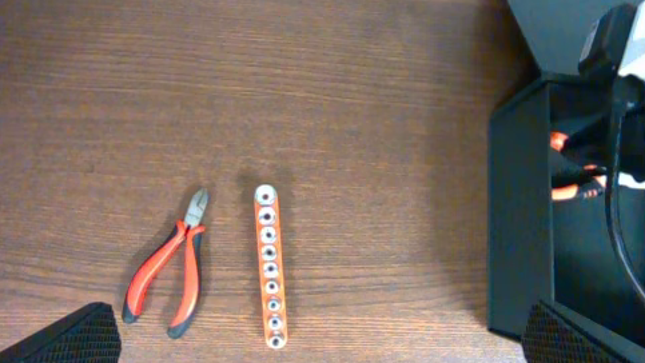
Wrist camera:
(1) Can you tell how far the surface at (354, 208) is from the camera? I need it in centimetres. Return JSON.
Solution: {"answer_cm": 35.4}
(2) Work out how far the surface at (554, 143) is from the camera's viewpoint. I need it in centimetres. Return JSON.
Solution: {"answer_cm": 34.3}
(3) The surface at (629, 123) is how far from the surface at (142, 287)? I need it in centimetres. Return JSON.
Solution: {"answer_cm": 34.7}
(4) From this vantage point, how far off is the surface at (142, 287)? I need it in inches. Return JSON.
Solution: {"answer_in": 12.5}
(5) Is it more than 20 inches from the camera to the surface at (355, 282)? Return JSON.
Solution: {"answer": false}
